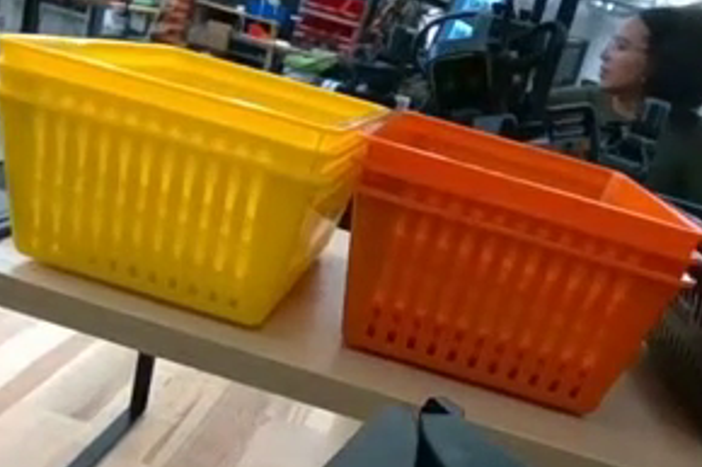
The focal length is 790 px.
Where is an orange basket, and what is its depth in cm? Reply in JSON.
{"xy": [519, 252], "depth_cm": 24.7}
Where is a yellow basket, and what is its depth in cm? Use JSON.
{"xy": [185, 156], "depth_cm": 24.4}
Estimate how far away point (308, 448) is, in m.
0.505
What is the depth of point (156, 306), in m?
0.270
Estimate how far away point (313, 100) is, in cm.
37.6
